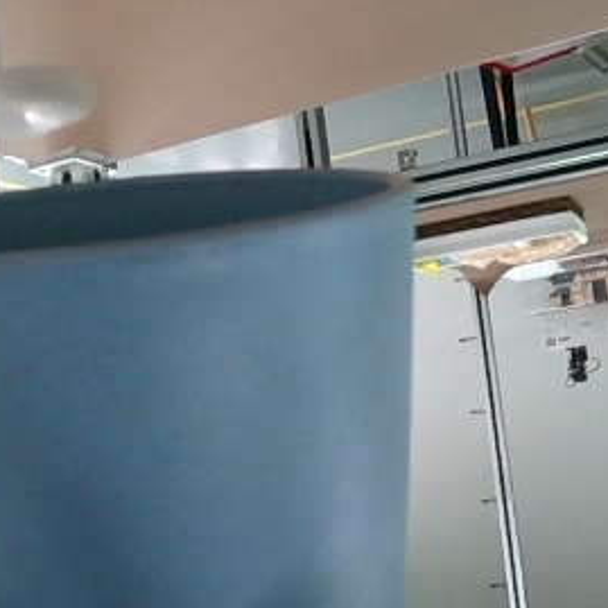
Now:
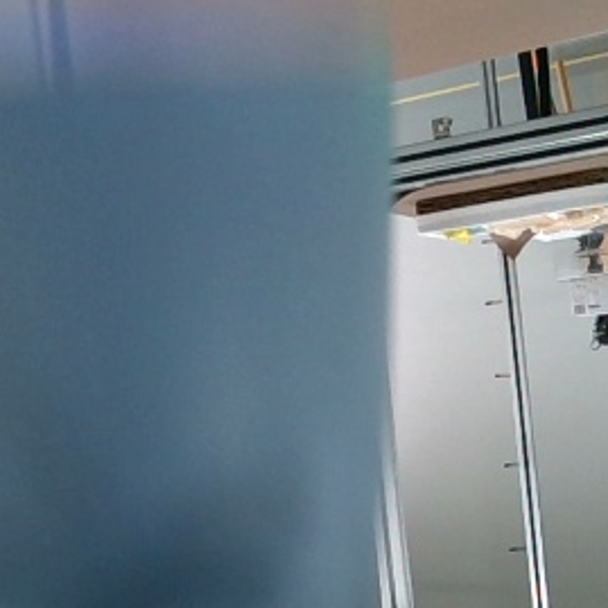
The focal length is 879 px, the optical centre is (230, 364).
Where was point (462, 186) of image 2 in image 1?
[428, 216]
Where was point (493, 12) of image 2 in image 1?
[439, 22]
